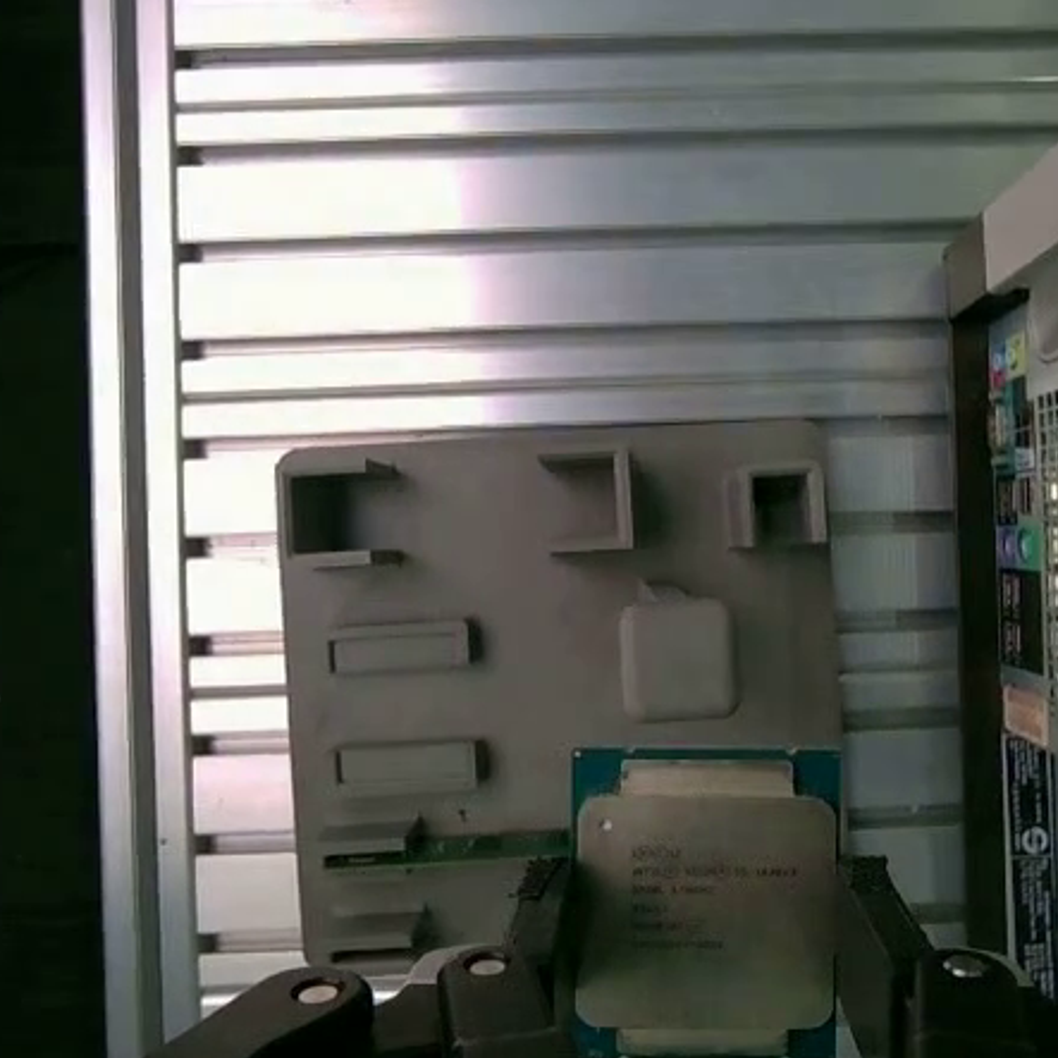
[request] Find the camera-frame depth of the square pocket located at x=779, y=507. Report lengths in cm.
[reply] 36.5 cm
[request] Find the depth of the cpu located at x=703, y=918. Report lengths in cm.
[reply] 15.3 cm
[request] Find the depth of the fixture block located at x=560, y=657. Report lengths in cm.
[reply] 37.4 cm
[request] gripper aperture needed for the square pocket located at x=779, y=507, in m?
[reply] 0.035 m
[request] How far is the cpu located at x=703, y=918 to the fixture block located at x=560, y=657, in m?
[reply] 0.226 m
